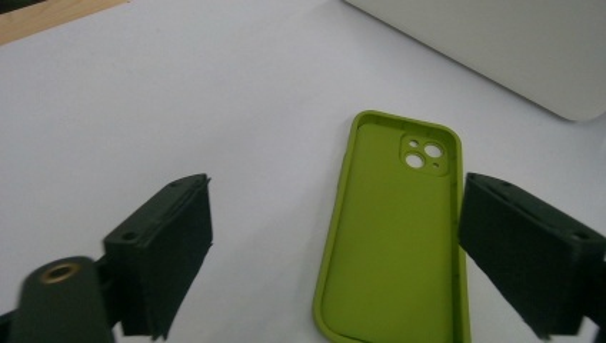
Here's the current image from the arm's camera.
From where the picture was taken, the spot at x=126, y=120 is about 0.223 metres away.
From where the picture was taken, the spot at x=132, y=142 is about 0.213 metres away.
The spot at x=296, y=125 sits 0.229 metres from the camera.
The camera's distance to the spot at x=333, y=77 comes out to 0.260 metres.
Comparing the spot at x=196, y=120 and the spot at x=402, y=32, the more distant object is the spot at x=402, y=32.
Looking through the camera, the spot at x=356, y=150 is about 0.215 metres away.
